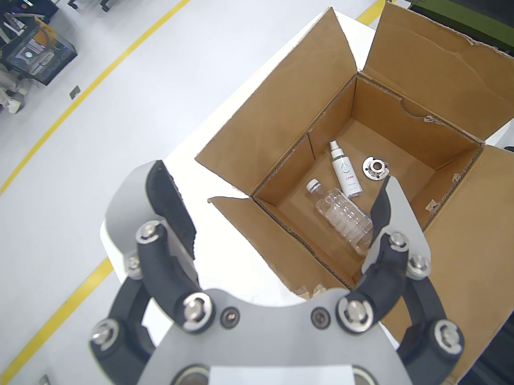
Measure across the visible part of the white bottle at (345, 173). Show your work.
Physical size ≈ 13.5 cm
Opposite edges: (332, 141), (354, 196)
Apparent size = √((354 - 332)² + (196 - 141)²) = 59 px
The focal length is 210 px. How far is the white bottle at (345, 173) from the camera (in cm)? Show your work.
Distance = focal length × physical size / apparent size = 210 × 13.5 / 59 = 48.1 cm
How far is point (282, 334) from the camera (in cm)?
5.4
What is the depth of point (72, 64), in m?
1.98
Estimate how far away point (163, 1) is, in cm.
194.8
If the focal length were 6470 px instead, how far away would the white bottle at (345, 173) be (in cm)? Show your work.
Distance = focal length × physical size / apparent size = 6470 × 13.5 / 59 = 1480.4 cm
